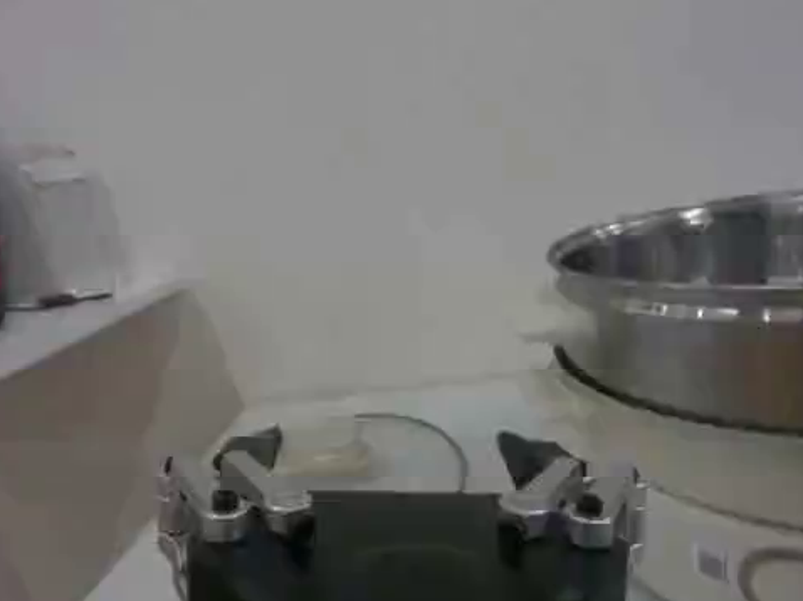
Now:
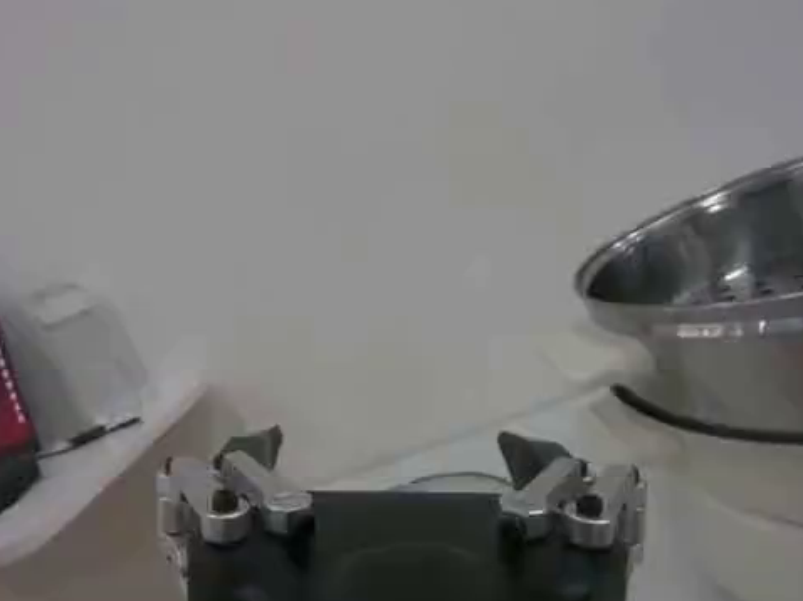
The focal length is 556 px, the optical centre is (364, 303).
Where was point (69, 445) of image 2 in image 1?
[37, 305]
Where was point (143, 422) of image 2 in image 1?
[113, 299]
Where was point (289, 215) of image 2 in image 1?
[299, 135]
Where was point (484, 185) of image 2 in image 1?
[492, 153]
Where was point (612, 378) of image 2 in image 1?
[555, 340]
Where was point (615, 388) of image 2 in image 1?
[556, 350]
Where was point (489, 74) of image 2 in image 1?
[525, 45]
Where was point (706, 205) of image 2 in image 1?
[687, 217]
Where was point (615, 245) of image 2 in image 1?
[595, 232]
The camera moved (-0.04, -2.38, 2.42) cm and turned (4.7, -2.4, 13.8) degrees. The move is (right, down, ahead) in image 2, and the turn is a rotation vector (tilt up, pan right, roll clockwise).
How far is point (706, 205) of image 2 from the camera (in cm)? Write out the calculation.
In image 1: (687, 217)
Lens distortion: small
With the camera's turn undone = (687, 217) rotated by (-4.7, 2.4, -13.8) degrees = (689, 183)
Disparity in y = 183 - 205 = -22 px
Pixels from centre = 183 - 303 = -120 px
Depth = (focal length * move down - pixels from centre * move ahead) / disparity = (556 * (-2.38) - (-120) * 2.42) / (-22) = (-1323.28 - (-290.4)) / (-22) = -1032.88 / (-22) = 46.9 cm
